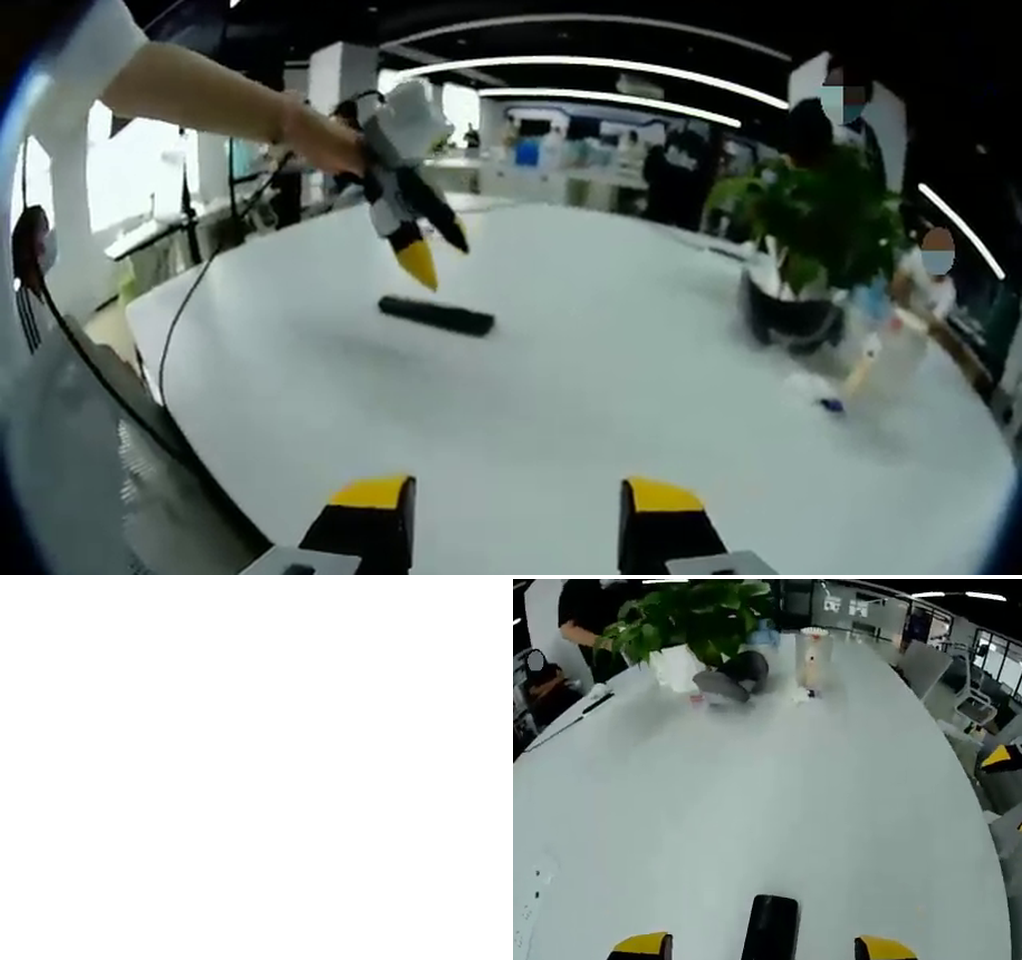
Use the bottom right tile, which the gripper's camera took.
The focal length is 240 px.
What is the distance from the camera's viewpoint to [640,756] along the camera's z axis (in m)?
0.343

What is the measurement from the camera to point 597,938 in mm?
138

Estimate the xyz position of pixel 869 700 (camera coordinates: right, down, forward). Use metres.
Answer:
(0.231, -0.172, 0.497)

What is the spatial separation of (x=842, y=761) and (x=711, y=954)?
0.927 ft

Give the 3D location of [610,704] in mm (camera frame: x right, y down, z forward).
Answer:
(-443, -215, 558)

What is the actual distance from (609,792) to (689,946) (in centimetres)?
24.6

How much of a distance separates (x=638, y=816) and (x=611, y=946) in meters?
0.156

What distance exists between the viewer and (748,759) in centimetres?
32.1

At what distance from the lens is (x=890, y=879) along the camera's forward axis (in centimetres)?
18.9

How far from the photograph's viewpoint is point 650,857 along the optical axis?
21.1 centimetres

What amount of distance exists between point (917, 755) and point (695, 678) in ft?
1.325

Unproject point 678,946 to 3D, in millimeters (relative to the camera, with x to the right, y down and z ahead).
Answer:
(-76, 142, 145)

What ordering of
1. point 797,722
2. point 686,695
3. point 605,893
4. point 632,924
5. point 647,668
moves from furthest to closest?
point 647,668 → point 686,695 → point 797,722 → point 605,893 → point 632,924

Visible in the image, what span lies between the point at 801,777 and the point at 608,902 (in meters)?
0.265

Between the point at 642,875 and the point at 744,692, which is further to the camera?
the point at 744,692

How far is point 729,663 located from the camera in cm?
48.4

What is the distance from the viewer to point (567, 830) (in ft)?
0.771

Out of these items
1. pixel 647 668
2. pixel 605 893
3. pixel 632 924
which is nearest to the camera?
pixel 632 924

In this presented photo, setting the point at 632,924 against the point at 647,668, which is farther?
the point at 647,668

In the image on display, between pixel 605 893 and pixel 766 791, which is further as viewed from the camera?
pixel 766 791

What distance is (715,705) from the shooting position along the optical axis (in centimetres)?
45.9

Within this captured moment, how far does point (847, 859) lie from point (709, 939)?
14.9cm

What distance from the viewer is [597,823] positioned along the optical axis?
0.244m
